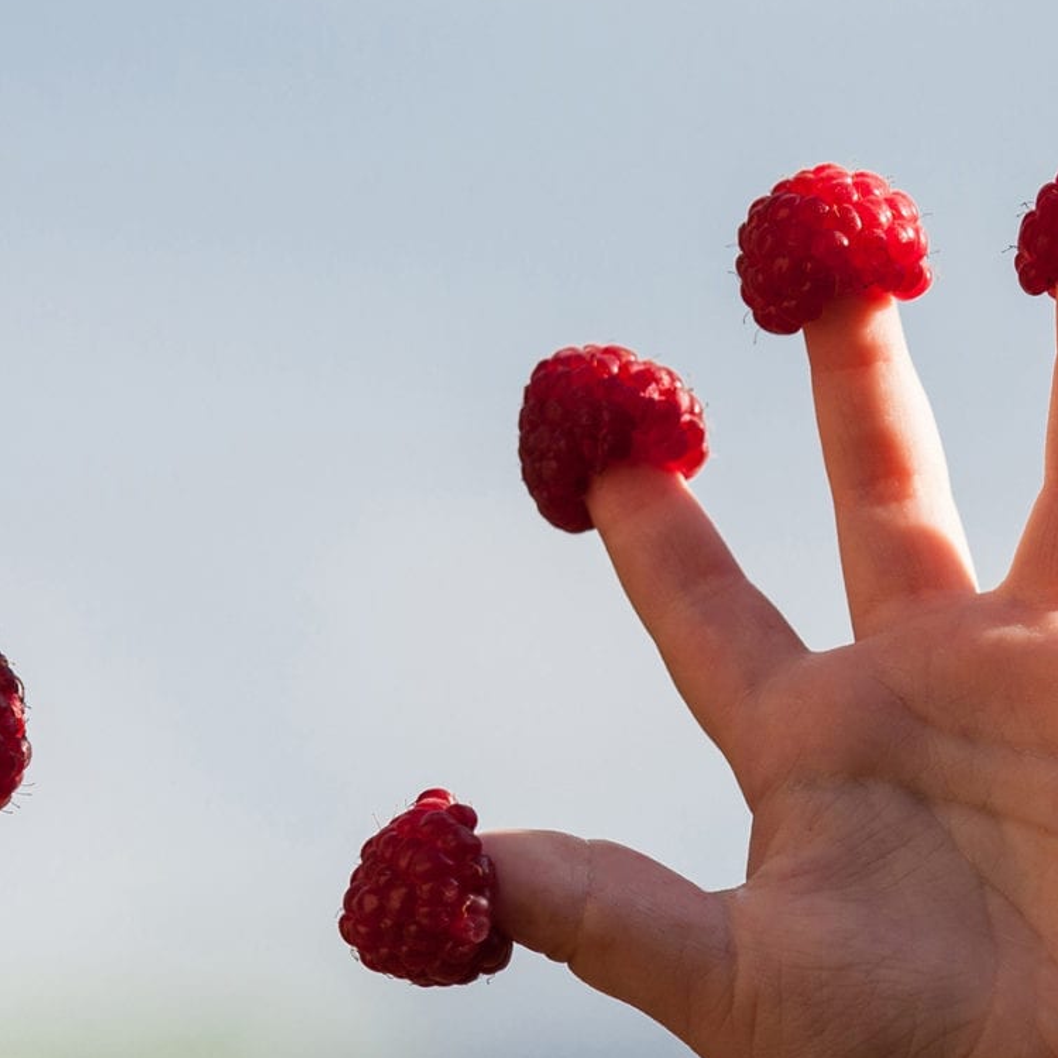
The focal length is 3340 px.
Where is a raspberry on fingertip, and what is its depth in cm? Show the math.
Location: (603, 426)
Edge pixels: (519, 459), (689, 392)
Size in pixels = sqrt((689 - 519)^2 + (459 - 392)^2) = 183 px
True size ≈ 2.3 cm
Depth = focal length * true size / size in pixels = 3340 * 2.3 / 183 = 42.0 cm
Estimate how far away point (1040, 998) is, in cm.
39.9
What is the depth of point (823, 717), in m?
0.414
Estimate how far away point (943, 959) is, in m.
0.400
